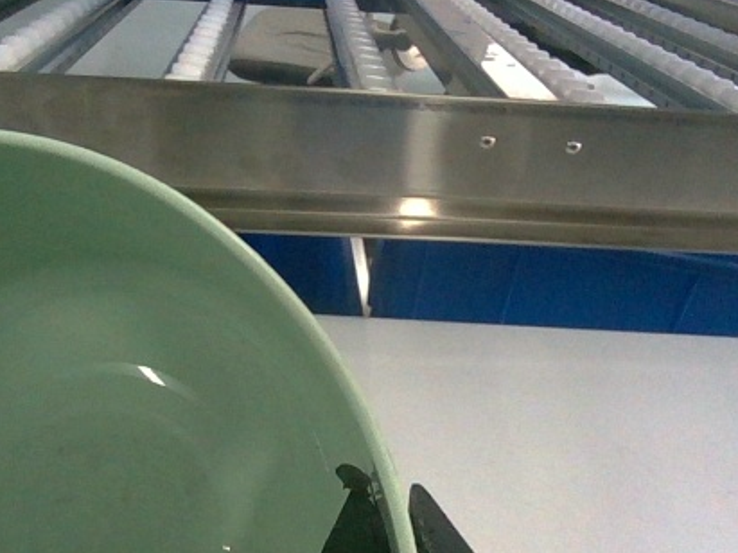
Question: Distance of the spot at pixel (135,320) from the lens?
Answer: 11.8 cm

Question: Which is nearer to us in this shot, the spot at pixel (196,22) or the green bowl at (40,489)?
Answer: the green bowl at (40,489)

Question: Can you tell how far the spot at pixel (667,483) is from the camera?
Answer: 47.4 cm

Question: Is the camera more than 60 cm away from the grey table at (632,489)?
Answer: no

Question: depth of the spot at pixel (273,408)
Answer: 11.4 cm

